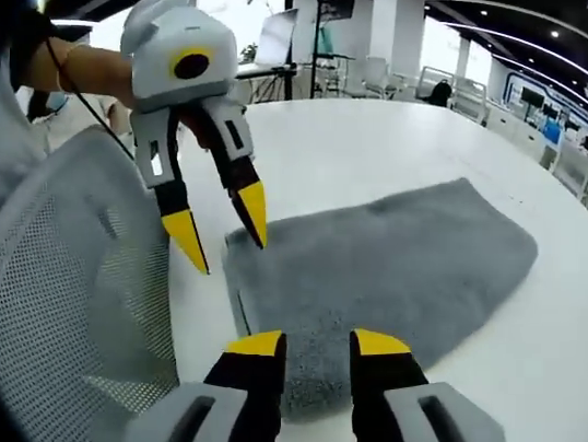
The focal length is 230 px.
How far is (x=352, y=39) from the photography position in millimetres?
3724

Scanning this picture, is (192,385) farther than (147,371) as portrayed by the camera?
No

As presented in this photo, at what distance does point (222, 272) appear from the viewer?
0.206 meters

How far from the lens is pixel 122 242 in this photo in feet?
0.599

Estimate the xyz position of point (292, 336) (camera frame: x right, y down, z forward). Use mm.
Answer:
(-2, 87, 160)

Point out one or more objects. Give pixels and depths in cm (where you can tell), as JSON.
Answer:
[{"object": "chair", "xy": [69, 302]}, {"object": "towel", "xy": [386, 269], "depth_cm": 20.3}]

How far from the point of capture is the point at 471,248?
215 mm

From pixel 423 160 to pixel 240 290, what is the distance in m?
0.397

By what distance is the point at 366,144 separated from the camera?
0.423m

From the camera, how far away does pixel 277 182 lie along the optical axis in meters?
0.319

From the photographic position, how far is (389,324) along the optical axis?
162mm

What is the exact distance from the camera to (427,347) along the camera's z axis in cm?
14.2

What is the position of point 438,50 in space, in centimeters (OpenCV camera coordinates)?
(325.1, -404.4, 346.7)

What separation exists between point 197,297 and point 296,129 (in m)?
0.413

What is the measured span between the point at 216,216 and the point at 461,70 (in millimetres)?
6736

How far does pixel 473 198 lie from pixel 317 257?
0.947 ft

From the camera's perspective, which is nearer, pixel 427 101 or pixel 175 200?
pixel 175 200

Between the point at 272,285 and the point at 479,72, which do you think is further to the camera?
the point at 479,72
